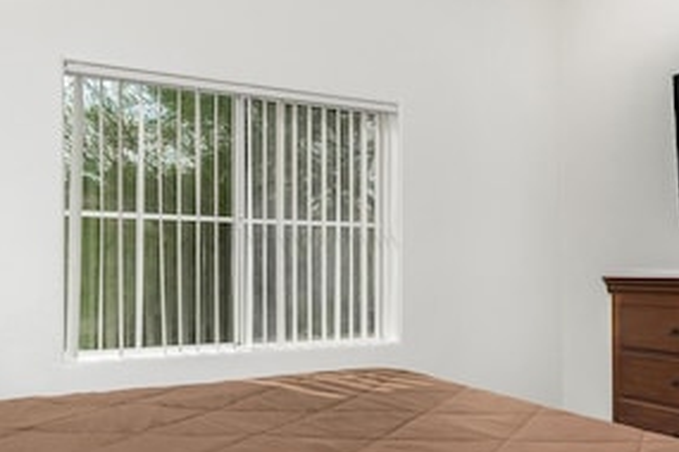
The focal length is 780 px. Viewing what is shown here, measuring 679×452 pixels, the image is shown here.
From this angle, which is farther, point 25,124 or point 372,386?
point 25,124

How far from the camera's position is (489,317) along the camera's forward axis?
13.4ft

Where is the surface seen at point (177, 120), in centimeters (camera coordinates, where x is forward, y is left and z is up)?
(357, 70, 46)

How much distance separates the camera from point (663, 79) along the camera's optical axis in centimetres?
367

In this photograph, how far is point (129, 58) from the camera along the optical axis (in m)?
3.34

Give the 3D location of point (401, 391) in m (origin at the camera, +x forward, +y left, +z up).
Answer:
(1.97, -0.16, -0.42)

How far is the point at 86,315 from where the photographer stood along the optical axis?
132 inches

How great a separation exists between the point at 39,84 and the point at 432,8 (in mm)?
1924

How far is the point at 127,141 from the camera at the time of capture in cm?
348

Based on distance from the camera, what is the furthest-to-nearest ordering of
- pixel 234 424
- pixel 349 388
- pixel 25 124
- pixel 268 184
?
pixel 268 184, pixel 25 124, pixel 349 388, pixel 234 424

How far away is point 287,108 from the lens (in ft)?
12.5

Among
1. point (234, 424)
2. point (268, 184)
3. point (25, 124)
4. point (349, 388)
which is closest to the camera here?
point (234, 424)

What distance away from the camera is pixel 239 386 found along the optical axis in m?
2.07

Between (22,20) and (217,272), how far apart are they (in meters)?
1.28

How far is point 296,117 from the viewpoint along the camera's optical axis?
3821mm

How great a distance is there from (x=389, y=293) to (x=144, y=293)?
3.88ft

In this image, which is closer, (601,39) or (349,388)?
(349,388)

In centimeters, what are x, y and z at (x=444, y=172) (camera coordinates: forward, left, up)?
(401, -55, 27)

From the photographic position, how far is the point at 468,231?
4.04 metres

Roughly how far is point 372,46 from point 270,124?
64 cm

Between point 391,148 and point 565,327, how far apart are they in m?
1.39

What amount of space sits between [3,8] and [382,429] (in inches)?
95.1

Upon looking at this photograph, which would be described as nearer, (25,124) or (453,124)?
(25,124)
